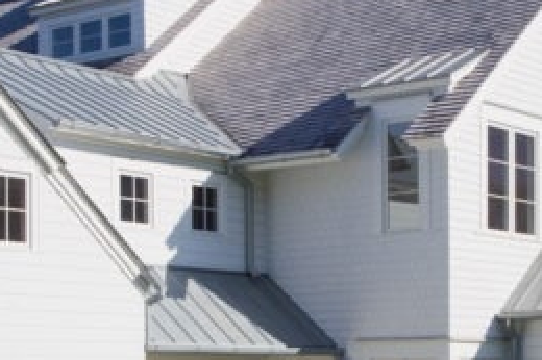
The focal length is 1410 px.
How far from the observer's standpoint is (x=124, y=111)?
68.9ft

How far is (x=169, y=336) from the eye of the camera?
18.4 metres

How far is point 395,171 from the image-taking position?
66.0ft

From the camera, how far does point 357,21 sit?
2368 cm

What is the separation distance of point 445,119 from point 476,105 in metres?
0.68

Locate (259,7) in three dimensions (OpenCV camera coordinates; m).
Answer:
(-0.20, -3.20, 26.32)

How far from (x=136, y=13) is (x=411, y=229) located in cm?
780

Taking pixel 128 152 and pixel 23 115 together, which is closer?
pixel 23 115

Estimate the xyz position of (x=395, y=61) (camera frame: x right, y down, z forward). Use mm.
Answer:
(1918, -1837, 21812)

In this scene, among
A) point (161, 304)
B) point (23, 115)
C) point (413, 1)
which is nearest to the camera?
point (23, 115)

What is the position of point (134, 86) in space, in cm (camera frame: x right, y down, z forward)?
(-217, -149, 2275)

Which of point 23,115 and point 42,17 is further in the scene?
point 42,17

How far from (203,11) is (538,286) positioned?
8.46 m

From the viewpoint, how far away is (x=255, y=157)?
21189 mm

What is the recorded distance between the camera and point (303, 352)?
65.6 feet

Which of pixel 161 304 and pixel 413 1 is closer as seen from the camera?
pixel 161 304

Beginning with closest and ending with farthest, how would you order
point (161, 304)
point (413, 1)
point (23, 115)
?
1. point (23, 115)
2. point (161, 304)
3. point (413, 1)

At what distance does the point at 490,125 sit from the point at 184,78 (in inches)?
249

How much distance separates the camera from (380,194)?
2006 centimetres

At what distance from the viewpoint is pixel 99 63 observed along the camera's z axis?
1002 inches

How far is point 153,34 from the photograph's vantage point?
2491 cm

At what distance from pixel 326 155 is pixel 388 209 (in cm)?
119

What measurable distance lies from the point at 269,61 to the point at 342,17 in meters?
1.48
